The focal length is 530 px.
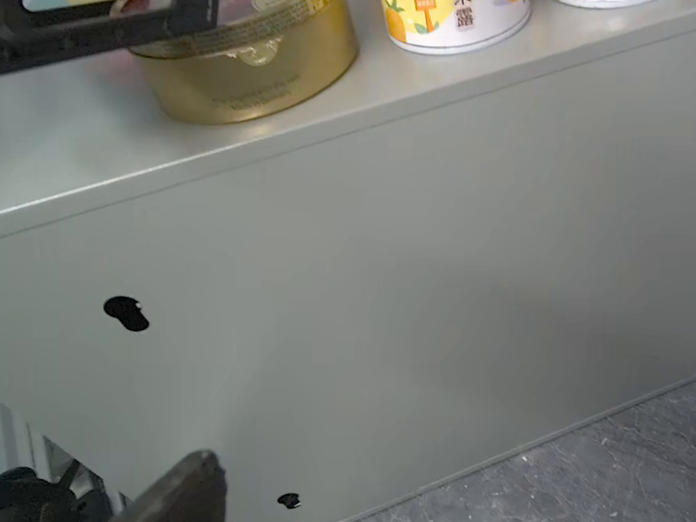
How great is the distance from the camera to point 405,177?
25.1 cm

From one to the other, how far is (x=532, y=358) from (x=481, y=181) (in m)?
0.17

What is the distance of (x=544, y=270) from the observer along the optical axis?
1.017ft

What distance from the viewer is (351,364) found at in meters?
0.34

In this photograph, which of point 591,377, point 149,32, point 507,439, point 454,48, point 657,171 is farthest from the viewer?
point 507,439

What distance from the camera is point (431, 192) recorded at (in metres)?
0.26

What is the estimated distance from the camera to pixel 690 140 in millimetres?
257

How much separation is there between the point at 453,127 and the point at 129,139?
0.458 ft

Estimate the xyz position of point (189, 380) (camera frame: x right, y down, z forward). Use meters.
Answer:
(-0.080, 0.057, 0.325)

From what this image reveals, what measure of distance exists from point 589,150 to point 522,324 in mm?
129

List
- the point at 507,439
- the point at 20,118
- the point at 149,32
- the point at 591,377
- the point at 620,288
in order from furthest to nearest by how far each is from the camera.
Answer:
the point at 507,439
the point at 591,377
the point at 620,288
the point at 20,118
the point at 149,32

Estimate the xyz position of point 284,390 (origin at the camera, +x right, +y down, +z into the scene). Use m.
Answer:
(-0.033, 0.070, 0.346)

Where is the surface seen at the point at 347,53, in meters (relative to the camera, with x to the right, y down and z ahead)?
(0.000, -0.090, 0.244)

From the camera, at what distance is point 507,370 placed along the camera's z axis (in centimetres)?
37.4

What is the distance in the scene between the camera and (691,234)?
309 mm

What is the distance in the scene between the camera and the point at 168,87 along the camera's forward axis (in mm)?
238

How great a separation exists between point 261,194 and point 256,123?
0.03m

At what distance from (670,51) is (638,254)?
13.6 centimetres

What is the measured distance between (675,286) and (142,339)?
33.0cm

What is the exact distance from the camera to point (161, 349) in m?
0.30

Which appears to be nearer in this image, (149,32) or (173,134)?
(149,32)

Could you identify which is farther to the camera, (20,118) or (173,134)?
(20,118)

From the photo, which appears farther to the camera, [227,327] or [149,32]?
[227,327]
